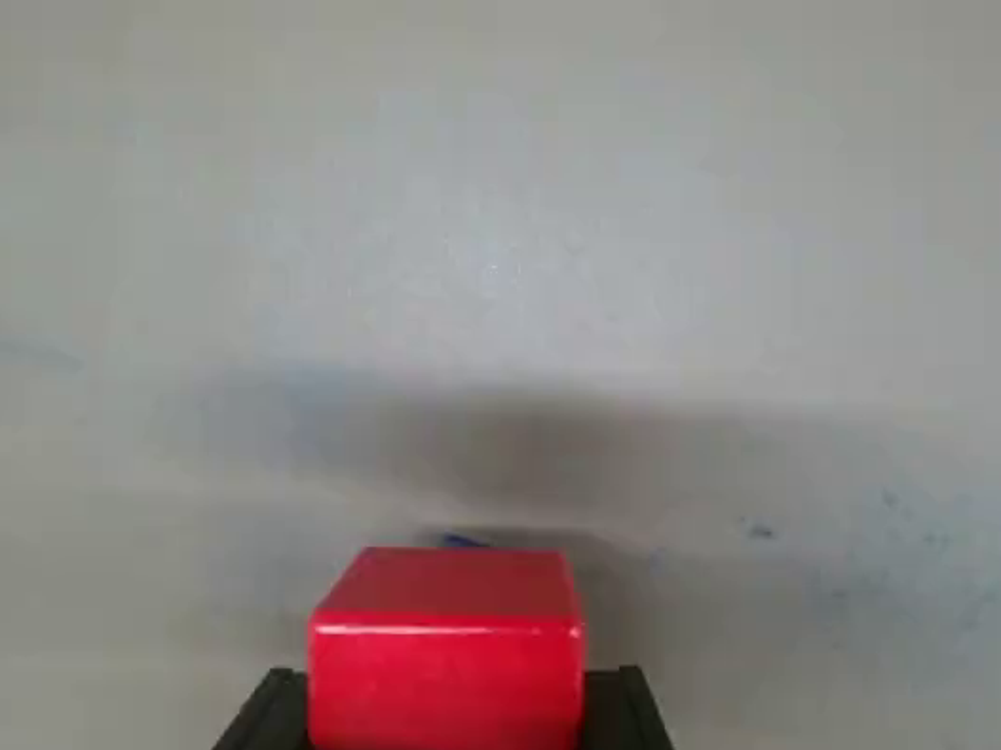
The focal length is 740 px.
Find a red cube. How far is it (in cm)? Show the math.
Position in the image: (445, 699)
Edge pixels: (307, 701), (582, 710)
Span in the image = √((582 − 307)² + (710 − 701)²) = 275 px
Real span ≈ 4.6 cm
Distance from the camera = focal length × real span ÷ span in the image = 740 × 4.6 ÷ 275 = 12.4 cm
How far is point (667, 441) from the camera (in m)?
0.22
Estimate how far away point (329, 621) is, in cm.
12.1
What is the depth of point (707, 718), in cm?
23.6
